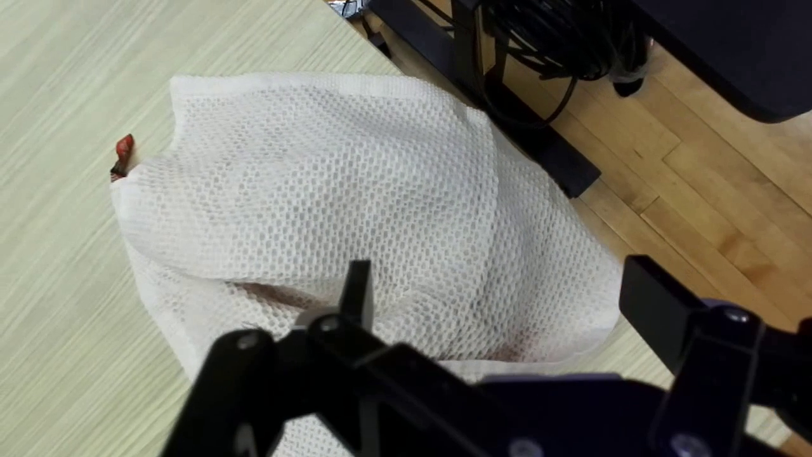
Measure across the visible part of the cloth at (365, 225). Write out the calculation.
Real size ~ 30.2 cm
Edges: (120, 227), (584, 224)
Size in the image = sqrt((584 - 120)**2 + (227 - 224)**2) = 464 px
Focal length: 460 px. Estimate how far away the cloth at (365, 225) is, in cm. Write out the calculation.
Distance = focal length * real size / size in the image = 460 * 30.2 / 464 = 29.9 cm
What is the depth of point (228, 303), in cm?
28.1
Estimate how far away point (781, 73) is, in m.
0.230
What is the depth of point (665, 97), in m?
0.995
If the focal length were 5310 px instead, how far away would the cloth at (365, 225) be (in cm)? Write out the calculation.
Distance = focal length * real size / size in the image = 5310 * 30.2 / 464 = 345.6 cm
